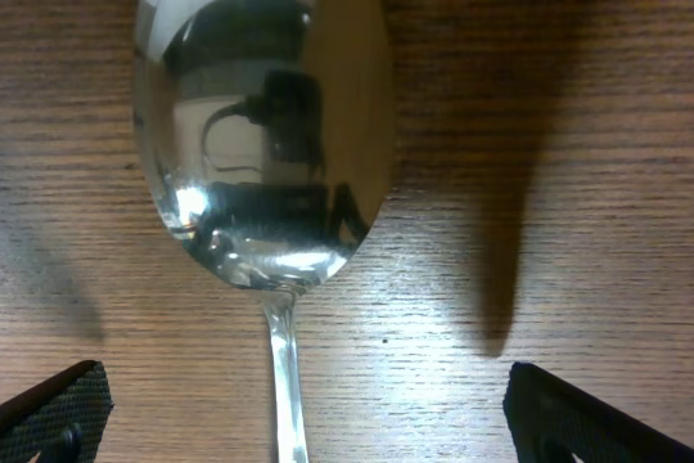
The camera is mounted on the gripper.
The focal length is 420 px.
Reaching the spoon means the fingers travel 0.006 m to the left, 0.061 m up and 0.007 m back.
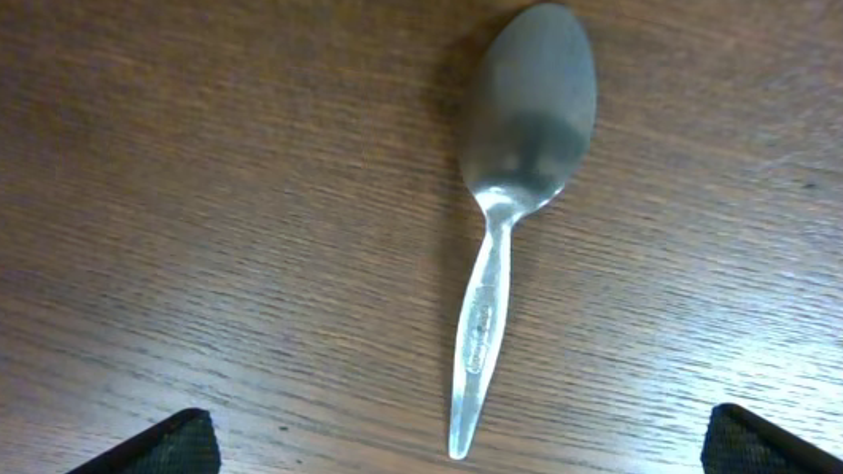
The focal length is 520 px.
Reaching the metal spoon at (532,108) means the fingers travel 0.015 m to the right, 0.052 m up and 0.036 m forward.
